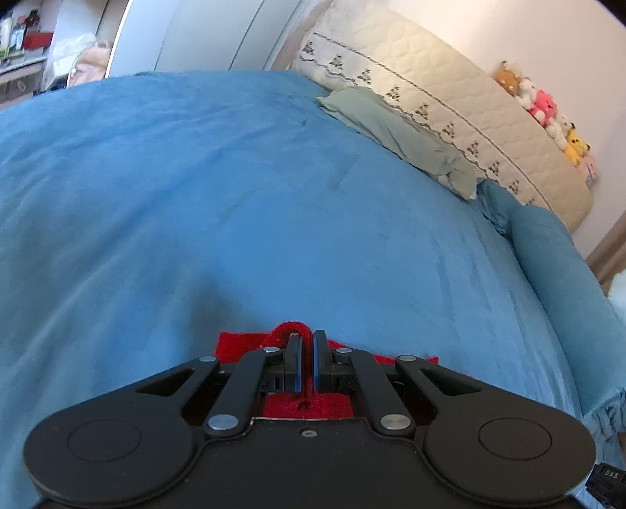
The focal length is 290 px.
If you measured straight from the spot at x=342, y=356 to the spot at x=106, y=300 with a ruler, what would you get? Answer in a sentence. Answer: Going straight from the spot at x=342, y=356 to the spot at x=106, y=300 covers 15.8 cm.
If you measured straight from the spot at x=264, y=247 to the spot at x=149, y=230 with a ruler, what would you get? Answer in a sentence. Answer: Going straight from the spot at x=264, y=247 to the spot at x=149, y=230 covers 10.9 cm.
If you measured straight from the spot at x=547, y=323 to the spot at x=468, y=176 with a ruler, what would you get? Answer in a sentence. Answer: Going straight from the spot at x=547, y=323 to the spot at x=468, y=176 covers 63.9 cm.
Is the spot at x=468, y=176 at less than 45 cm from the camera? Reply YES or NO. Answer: NO
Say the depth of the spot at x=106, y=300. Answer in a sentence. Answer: The image puts the spot at x=106, y=300 at a depth of 15.7 cm.
